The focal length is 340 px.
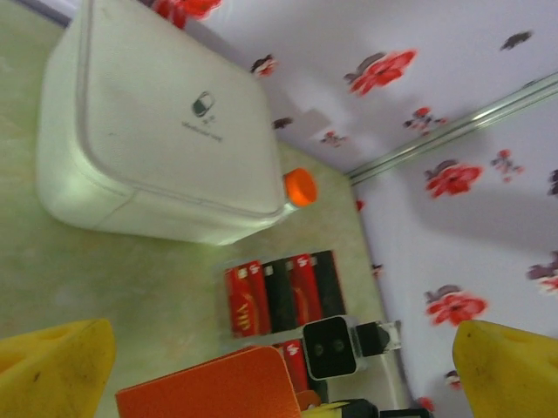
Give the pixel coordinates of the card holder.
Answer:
(210, 387)

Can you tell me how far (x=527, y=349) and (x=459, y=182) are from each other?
76.7cm

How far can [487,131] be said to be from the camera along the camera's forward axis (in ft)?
2.395

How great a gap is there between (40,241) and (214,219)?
156mm

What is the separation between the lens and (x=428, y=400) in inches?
27.69

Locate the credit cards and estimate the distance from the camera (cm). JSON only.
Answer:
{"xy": [283, 292], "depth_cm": 41.8}

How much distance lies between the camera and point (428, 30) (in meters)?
0.519

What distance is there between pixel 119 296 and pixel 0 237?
0.111 metres

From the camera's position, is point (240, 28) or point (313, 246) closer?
point (240, 28)

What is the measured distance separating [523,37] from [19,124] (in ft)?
2.359

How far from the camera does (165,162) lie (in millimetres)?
318

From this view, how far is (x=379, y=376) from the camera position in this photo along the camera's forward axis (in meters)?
0.247

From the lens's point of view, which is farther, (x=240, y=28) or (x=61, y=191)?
(x=240, y=28)

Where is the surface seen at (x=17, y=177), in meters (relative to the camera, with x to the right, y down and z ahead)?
(-0.233, -0.028, 0.302)

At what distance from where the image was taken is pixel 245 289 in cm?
42.0

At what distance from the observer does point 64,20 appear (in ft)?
1.308

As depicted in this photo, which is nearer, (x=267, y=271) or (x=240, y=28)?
(x=267, y=271)

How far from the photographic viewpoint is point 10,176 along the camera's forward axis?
0.977 ft

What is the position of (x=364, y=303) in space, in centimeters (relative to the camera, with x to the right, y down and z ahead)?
(17.4, 19.5, 70.2)
